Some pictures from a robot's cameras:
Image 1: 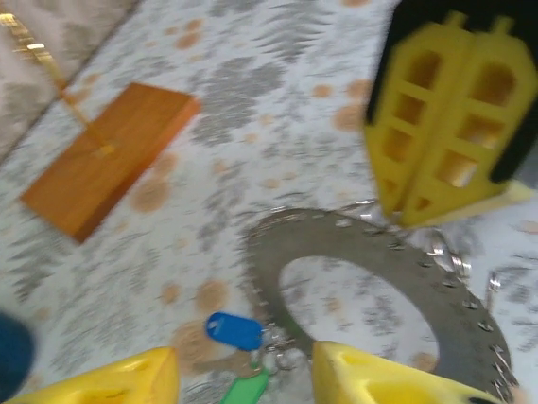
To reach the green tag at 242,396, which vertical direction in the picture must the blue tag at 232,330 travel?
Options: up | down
down
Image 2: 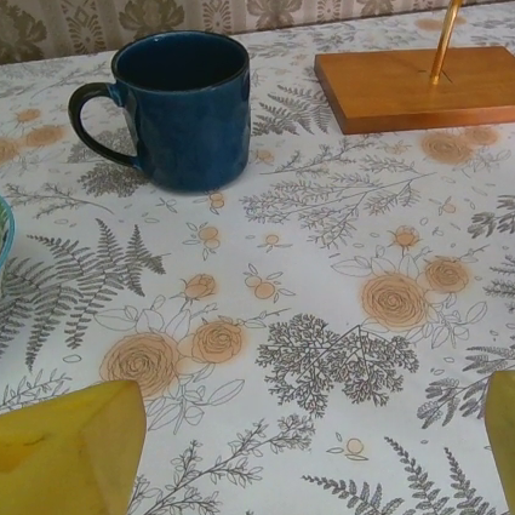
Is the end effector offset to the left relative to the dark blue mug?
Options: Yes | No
No
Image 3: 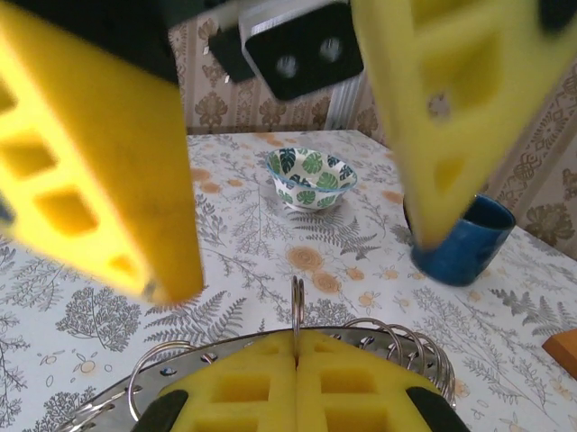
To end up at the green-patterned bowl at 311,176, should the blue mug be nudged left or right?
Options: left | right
left
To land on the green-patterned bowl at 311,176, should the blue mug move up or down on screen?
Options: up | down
up
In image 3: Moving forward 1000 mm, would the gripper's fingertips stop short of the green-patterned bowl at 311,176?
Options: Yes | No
No
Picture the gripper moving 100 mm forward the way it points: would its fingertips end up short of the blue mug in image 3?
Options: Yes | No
Yes
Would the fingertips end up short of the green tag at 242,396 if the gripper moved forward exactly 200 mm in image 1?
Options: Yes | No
No
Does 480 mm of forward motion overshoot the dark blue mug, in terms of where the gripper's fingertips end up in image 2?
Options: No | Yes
Yes
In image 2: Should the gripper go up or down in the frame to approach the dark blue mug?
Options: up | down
up
